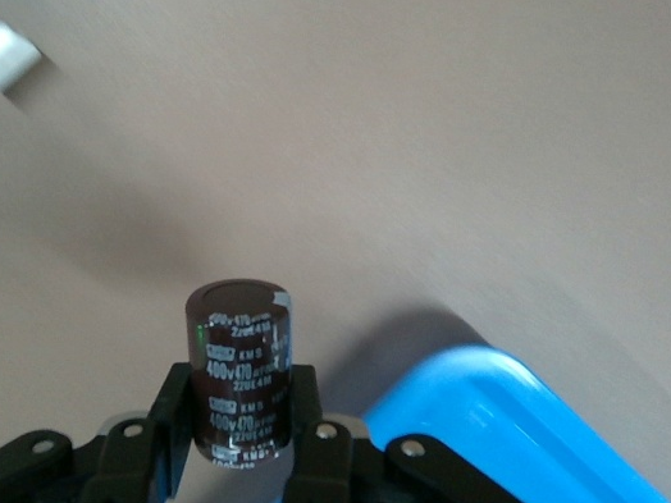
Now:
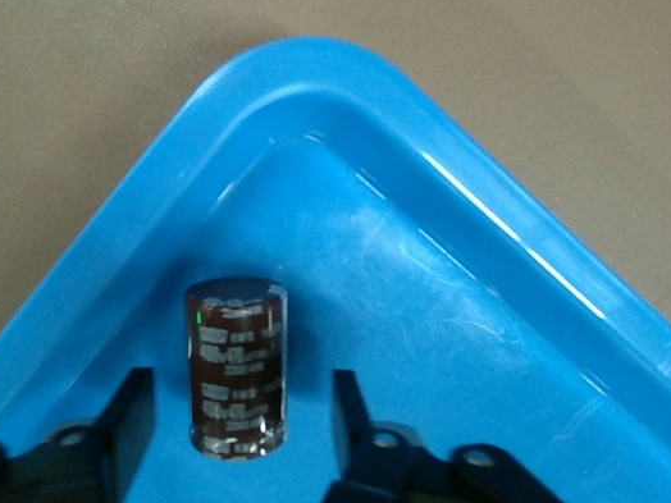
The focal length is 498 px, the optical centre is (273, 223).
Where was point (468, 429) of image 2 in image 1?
out of view
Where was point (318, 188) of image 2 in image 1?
[450, 394]
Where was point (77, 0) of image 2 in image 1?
[317, 284]
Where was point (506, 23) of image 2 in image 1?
[567, 299]
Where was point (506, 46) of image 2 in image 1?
[566, 312]
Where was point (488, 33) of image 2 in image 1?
[556, 305]
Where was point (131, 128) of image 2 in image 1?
[340, 357]
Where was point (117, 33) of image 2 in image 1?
[338, 303]
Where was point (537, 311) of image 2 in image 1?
[575, 472]
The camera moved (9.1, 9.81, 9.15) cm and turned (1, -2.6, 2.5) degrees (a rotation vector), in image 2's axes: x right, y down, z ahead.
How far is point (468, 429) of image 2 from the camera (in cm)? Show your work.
In image 1: out of view, so can't triangulate
Depth ≈ 17.0 cm
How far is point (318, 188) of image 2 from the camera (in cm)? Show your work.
In image 1: (450, 394)
Lens distortion: small
With the camera's turn undone = (450, 394) rotated by (-1, 2.6, -2.5) degrees = (485, 398)
Shift in y = 398 − 188 = 210 px
Pixels from centre = 398 − 223 = 175 px
Depth = (focal length × move down − pixels from centre × move ahead) ÷ shift = (498 × 9.81 − 175 × 9.15) ÷ 210 = (4885.38 − 1601.25) ÷ 210 = 3284.13 ÷ 210 = 15.6 cm
